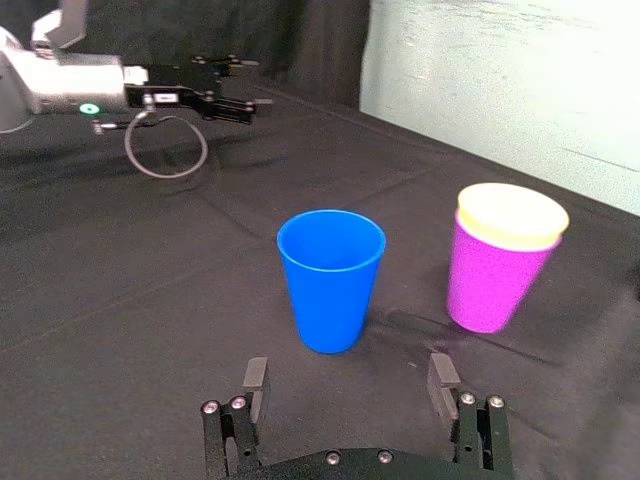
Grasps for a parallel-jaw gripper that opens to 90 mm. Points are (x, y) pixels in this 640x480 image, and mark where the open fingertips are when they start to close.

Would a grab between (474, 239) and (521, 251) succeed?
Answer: No

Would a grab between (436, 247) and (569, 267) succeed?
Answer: Yes

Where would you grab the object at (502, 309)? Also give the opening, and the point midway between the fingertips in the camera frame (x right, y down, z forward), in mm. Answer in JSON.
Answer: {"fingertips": [[435, 227], [568, 265]], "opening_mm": 86, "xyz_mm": [116, -1, 263]}

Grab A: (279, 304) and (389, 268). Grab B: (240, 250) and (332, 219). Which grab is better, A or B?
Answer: A

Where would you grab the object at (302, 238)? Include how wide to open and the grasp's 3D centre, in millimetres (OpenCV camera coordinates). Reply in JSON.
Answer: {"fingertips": [[262, 272], [395, 277]], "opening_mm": 85, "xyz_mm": [3, 18, 253]}

